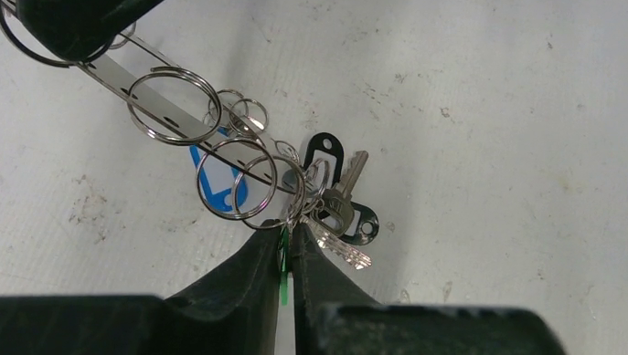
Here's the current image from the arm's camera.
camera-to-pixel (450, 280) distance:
8.4 inches.
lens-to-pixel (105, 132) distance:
8.4 inches.
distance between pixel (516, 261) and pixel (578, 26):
6.5 inches.
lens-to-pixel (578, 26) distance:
10.5 inches.
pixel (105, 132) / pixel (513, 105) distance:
9.4 inches.
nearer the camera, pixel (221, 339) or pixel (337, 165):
Pixel (221, 339).
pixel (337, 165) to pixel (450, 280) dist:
3.4 inches.
